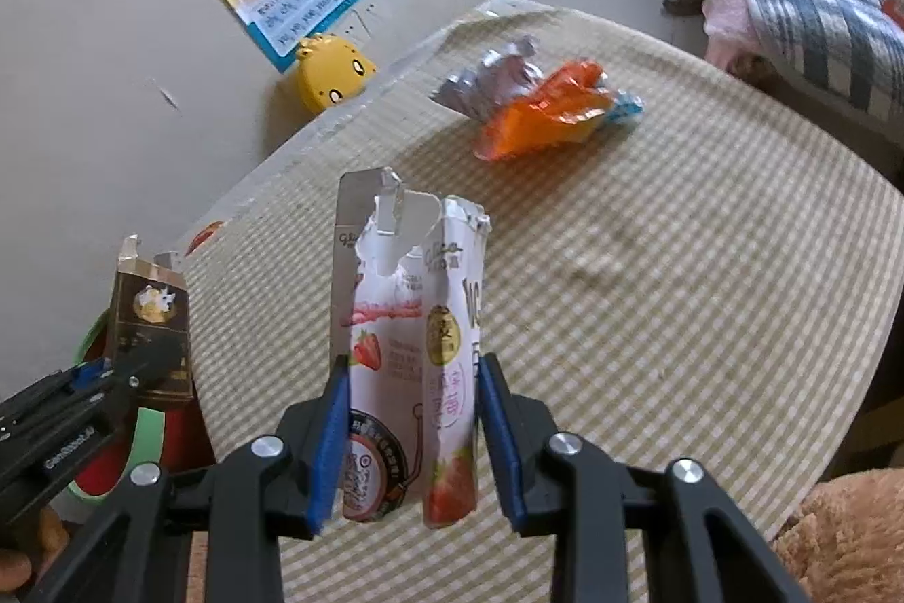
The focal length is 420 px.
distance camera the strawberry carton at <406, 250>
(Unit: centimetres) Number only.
12.1
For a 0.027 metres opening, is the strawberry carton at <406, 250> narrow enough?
No
